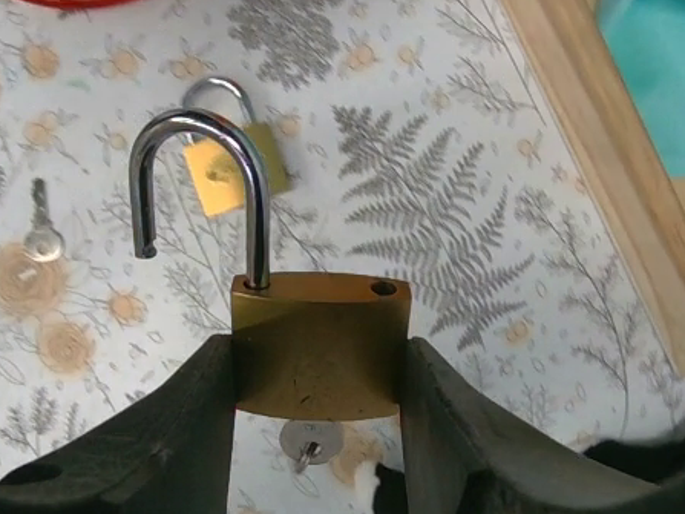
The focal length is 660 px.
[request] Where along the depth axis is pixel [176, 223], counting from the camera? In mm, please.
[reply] 361
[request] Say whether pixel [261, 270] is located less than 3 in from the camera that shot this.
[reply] No
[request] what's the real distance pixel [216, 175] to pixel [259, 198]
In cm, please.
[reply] 22.9
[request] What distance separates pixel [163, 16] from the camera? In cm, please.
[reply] 36.1
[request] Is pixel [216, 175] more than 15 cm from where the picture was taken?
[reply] Yes
